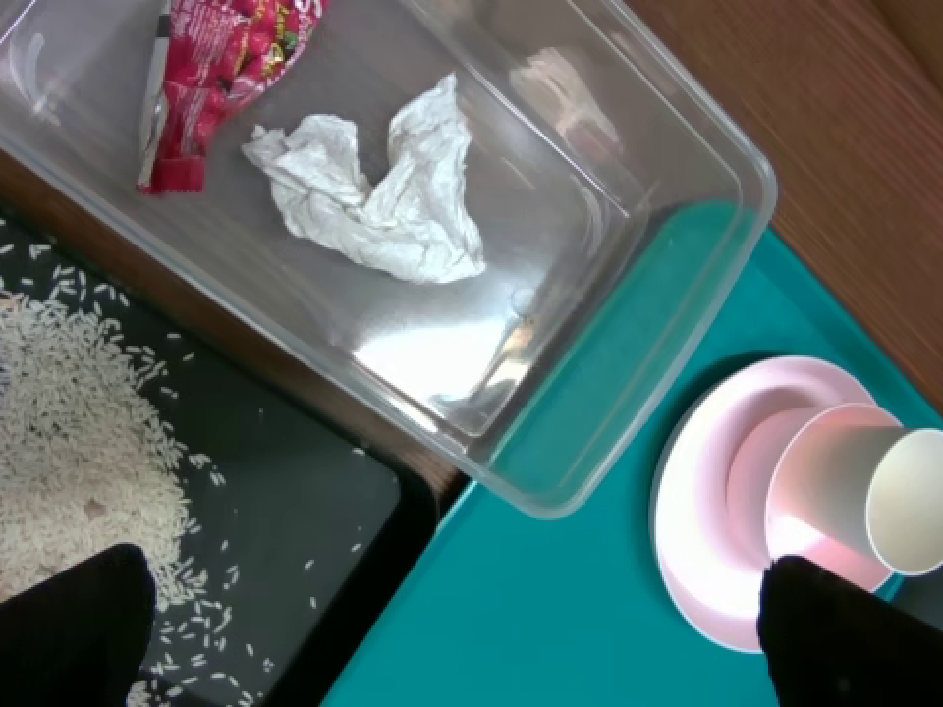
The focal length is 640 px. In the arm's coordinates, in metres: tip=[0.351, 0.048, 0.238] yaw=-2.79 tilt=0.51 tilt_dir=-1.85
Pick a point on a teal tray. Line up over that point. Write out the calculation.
Teal tray: at (529, 619)
Where the gripper would land: (309, 396)
Offset right in the image ≈ 0.123 m
Offset up in the image ≈ -0.133 m
Image right, in the arm's axes = (cos(yaw), sin(yaw)) = (cos(-2.79), sin(-2.79)) = (-0.939, -0.344)
Image up, in the arm's axes = (-sin(yaw), cos(yaw)) = (0.344, -0.939)
Move = offset right × image right + offset up × image up = 0.123 × (-0.939, -0.344) + (-0.133) × (0.344, -0.939) = (-0.161, 0.083) m
Target = tip + move = (0.351, 0.048) + (-0.161, 0.083) = (0.190, 0.131) m
Distance to move = √((-0.161)² + 0.083²) = 0.181 m
Lined up before moving (within 0.02 m)? 0.181 ≥ 0.02, so no
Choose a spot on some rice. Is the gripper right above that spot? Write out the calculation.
Rice: at (79, 448)
Where the gripper would land: (309, 396)
Offset right in the image ≈ -0.105 m
Offset up in the image ≈ -0.022 m
Image right, in the arm's axes = (cos(yaw), sin(yaw)) = (cos(-2.79), sin(-2.79)) = (-0.939, -0.344)
Image up, in the arm's axes = (-sin(yaw), cos(yaw)) = (0.344, -0.939)
Move = offset right × image right + offset up × image up = -0.105 × (-0.939, -0.344) + (-0.022) × (0.344, -0.939) = (0.091, 0.057) m
Target = tip + move = (0.351, 0.048) + (0.091, 0.057) = (0.442, 0.105) m
Distance to move = √(0.091² + 0.057²) = 0.107 m
Lined up (within 0.02 m)? 0.107 ≥ 0.02, so no
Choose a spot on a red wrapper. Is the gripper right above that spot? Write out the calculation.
Red wrapper: at (232, 42)
Where the gripper would land: (309, 396)
Offset right in the image ≈ -0.036 m
Offset up in the image ≈ 0.159 m
Image right, in the arm's axes = (cos(yaw), sin(yaw)) = (cos(-2.79), sin(-2.79)) = (-0.939, -0.344)
Image up, in the arm's axes = (-sin(yaw), cos(yaw)) = (0.344, -0.939)
Move = offset right × image right + offset up × image up = -0.036 × (-0.939, -0.344) + 0.159 × (0.344, -0.939) = (0.088, -0.137) m
Target = tip + move = (0.351, 0.048) + (0.088, -0.137) = (0.439, -0.089) m
Distance to move = √(0.088² + (-0.137)²) = 0.163 m
Lined up (within 0.02 m)? 0.163 ≥ 0.02, so no
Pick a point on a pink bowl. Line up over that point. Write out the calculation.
Pink bowl: at (769, 537)
Where the gripper would land: (309, 396)
Offset right in the image ≈ 0.249 m
Offset up in the image ≈ -0.082 m
Image right, in the arm's axes = (cos(yaw), sin(yaw)) = (cos(-2.79), sin(-2.79)) = (-0.939, -0.344)
Image up, in the arm's axes = (-sin(yaw), cos(yaw)) = (0.344, -0.939)
Move = offset right × image right + offset up × image up = 0.249 × (-0.939, -0.344) + (-0.082) × (0.344, -0.939) = (-0.262, -0.009) m
Target = tip + move = (0.351, 0.048) + (-0.262, -0.009) = (0.089, 0.039) m
Distance to move = √((-0.262)² + (-0.009)²) = 0.262 m
Lined up before moving (within 0.02 m)? 0.262 ≥ 0.02, so no
